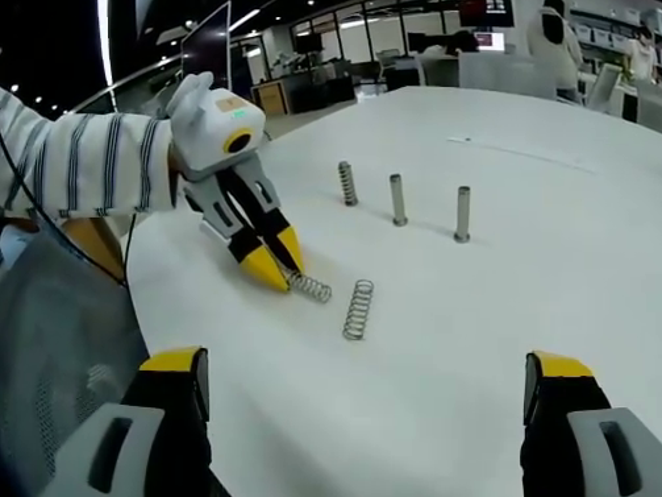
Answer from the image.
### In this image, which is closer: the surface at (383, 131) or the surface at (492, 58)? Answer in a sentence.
Between the surface at (383, 131) and the surface at (492, 58), the one more in the foreground is the surface at (383, 131).

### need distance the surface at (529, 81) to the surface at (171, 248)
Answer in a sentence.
The real-world distance between the surface at (529, 81) and the surface at (171, 248) is approximately 1355 mm.

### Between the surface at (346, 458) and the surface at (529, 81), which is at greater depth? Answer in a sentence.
Of the surface at (346, 458) and the surface at (529, 81), the one farther from the camera is the surface at (529, 81).

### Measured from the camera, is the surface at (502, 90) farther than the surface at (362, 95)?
No.

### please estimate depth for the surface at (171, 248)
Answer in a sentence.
The camera is separated from the surface at (171, 248) by 392 mm.

